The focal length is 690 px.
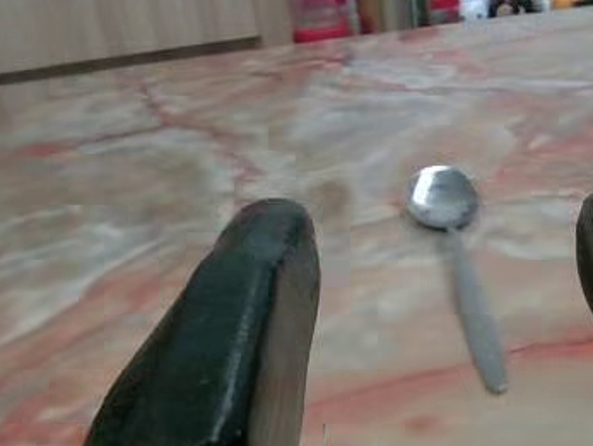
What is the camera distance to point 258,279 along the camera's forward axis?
7.5cm

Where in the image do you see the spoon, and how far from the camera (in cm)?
(453, 253), 33.8 cm

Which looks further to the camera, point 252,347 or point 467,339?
point 467,339

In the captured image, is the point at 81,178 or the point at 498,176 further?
the point at 81,178

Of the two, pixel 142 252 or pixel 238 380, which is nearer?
pixel 238 380

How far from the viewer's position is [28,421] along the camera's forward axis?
0.954 ft

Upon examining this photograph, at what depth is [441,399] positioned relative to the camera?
0.249m

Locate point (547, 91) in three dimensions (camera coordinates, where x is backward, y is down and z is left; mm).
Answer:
(-555, -111, -212)

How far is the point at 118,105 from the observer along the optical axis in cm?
76.3

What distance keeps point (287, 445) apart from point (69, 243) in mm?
392

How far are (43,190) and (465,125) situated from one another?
326 millimetres

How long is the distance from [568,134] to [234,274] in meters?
0.435

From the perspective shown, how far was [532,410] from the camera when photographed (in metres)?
0.234

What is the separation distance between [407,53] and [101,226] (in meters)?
0.437

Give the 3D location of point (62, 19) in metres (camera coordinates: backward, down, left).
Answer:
(-1.057, -0.307, 0.351)

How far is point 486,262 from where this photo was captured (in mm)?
326

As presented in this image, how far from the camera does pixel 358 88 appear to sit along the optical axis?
2.190ft

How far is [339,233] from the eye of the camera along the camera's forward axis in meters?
0.386
